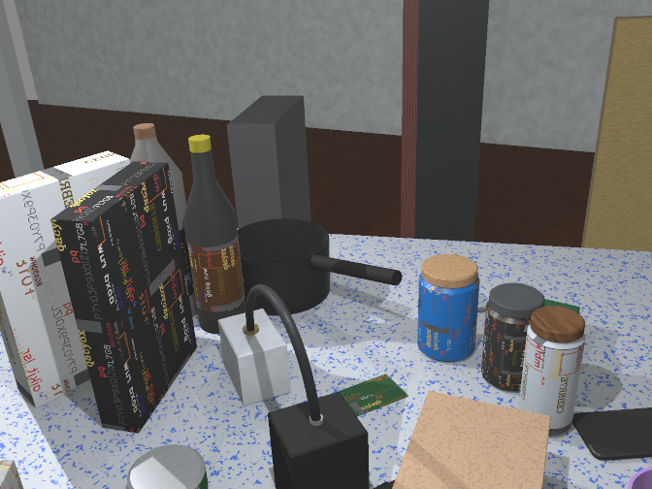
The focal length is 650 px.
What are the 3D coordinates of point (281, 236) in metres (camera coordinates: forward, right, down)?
(1.155, -0.079, -0.015)

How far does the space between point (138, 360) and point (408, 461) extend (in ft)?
1.156

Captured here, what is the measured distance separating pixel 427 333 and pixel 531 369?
0.179m

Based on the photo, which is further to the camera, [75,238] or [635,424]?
[635,424]

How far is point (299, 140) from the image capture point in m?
2.324

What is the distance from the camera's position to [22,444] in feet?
2.596

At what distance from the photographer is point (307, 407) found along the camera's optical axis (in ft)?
2.215

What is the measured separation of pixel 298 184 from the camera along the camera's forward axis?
7.702ft

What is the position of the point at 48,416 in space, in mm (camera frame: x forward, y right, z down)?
(837, -365, 226)

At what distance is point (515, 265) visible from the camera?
1.154 m

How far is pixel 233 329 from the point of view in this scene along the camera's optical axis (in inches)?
33.97

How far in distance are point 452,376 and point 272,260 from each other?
0.419m

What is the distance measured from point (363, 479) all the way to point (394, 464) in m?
0.091

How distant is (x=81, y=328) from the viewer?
0.746 m

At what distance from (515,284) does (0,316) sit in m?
0.661

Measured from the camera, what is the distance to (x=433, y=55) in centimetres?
215.0

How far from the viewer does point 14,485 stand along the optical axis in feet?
2.211

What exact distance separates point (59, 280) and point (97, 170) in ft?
0.496

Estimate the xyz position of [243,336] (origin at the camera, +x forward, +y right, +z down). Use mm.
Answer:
(848, -109, 120)
